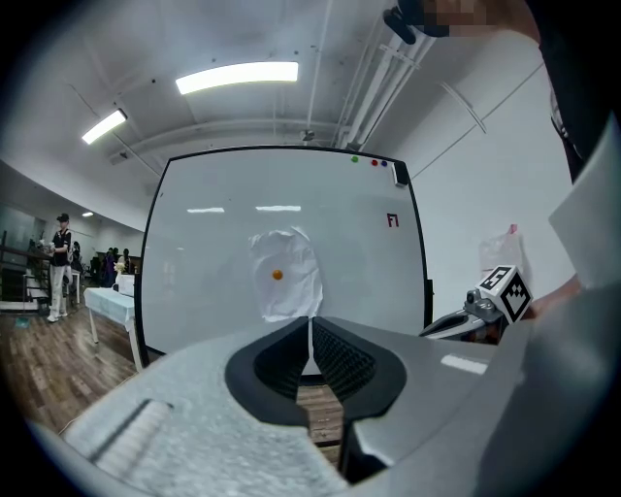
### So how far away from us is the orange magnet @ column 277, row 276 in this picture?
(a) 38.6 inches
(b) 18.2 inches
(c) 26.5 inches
(b)

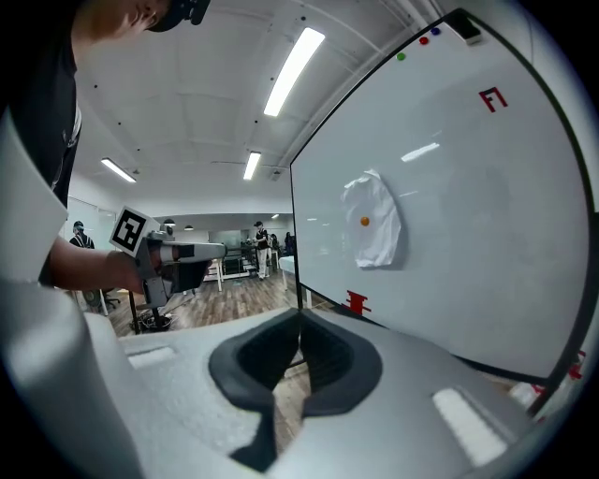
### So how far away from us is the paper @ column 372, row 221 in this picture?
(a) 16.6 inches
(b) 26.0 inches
(a)

